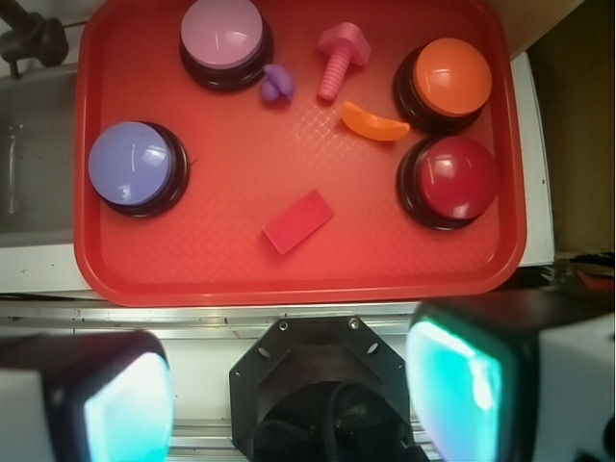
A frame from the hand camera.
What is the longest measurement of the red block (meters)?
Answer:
0.062 meters.
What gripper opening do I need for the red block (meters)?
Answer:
Approximately 0.030 meters.
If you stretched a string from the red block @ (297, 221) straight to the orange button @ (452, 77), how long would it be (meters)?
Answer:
They're about 0.181 meters apart.
